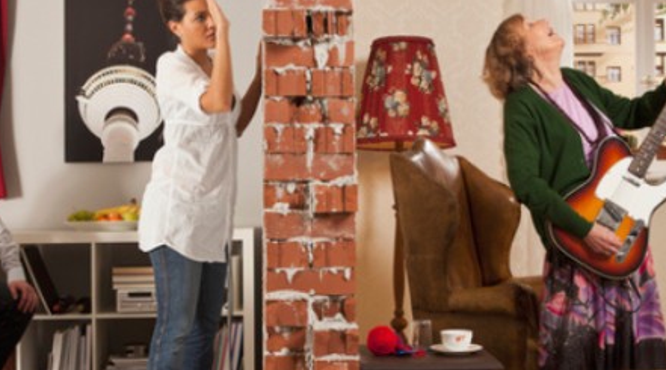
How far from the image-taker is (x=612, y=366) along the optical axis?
290 cm

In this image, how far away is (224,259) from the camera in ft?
10.2

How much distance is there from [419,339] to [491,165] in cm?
194

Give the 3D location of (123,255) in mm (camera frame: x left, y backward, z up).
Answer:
(988, -4612, -334)

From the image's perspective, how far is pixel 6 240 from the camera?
3.81 metres

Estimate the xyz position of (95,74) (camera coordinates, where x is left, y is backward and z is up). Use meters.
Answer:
(1.12, -4.65, 0.52)

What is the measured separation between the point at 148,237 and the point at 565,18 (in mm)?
2413

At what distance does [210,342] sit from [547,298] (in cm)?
108

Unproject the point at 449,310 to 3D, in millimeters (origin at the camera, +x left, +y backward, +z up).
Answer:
(-381, -3231, -412)

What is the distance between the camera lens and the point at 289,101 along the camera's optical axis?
210cm

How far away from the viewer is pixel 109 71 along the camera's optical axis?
464cm

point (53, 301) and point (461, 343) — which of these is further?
point (53, 301)

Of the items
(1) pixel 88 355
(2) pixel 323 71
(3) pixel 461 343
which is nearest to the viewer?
(2) pixel 323 71

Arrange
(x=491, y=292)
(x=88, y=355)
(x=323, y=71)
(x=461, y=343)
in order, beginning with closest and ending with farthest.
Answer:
(x=323, y=71), (x=461, y=343), (x=491, y=292), (x=88, y=355)

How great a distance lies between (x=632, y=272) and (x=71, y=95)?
285cm

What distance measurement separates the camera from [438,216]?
10.7ft

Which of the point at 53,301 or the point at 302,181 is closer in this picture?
the point at 302,181

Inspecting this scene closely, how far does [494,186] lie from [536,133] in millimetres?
762

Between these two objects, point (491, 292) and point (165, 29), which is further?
point (165, 29)

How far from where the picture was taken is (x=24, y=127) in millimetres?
4666

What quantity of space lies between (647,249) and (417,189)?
2.54ft

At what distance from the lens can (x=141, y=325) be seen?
458 centimetres

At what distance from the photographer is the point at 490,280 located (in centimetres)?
358
